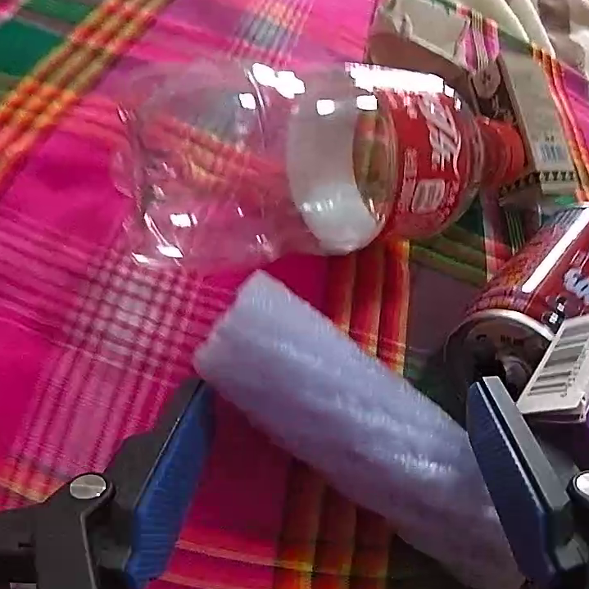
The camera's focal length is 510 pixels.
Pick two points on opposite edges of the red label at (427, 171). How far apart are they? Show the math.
Real size ≈ 4.6 cm
Opposite edges: (423, 93), (432, 235)
Size in pixels = sqrt((432 - 423)^2 + (235 - 93)^2) = 142 px
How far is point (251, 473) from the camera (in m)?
0.122
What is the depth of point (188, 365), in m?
0.132
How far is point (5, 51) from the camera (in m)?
0.168
